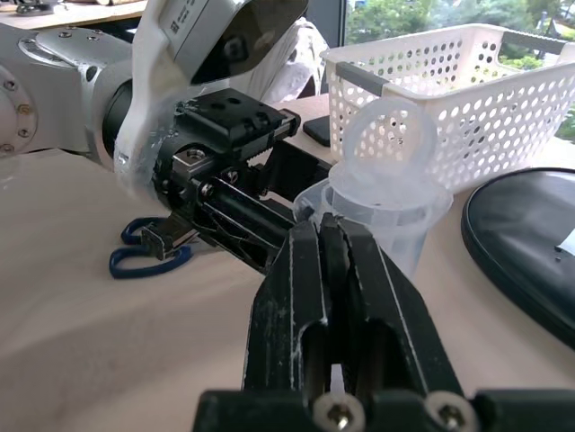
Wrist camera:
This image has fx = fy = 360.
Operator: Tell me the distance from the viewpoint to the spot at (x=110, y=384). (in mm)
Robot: about 229 mm
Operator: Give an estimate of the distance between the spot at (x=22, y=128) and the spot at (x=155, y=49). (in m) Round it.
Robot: about 0.09 m
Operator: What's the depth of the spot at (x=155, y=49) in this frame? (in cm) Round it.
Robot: about 13 cm
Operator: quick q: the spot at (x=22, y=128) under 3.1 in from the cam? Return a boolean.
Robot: false
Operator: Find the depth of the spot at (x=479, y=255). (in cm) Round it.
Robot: about 29 cm
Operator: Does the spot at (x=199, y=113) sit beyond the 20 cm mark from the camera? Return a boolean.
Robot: false
